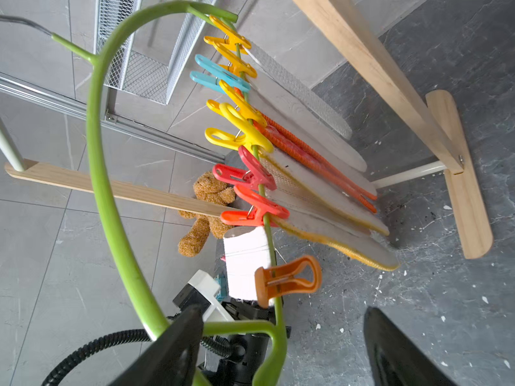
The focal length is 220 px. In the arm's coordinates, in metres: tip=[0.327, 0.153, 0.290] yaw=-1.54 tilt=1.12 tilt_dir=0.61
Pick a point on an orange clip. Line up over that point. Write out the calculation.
Orange clip: at (286, 279)
Spot straight below the gripper: (454, 300)
Error right in the image ~ -0.040 m
Error up in the image ~ 0.016 m
Image right, in the arm's axes = (cos(yaw), sin(yaw)) = (cos(-1.54), sin(-1.54)) = (0.031, -1.000)
Image up, in the arm's axes = (-sin(yaw), cos(yaw)) = (1.000, 0.031)
Move = error right * image right + error up * image up = -0.040 * (0.031, -1.000) + 0.016 * (1.000, 0.031) = (0.015, 0.040) m
Target = tip + move = (0.327, 0.153) + (0.015, 0.040) = (0.342, 0.193) m
Distance to move = sqrt(0.015**2 + 0.040**2) = 0.043 m
Lined up already (within 0.02 m)? 0.043 >= 0.02, so no
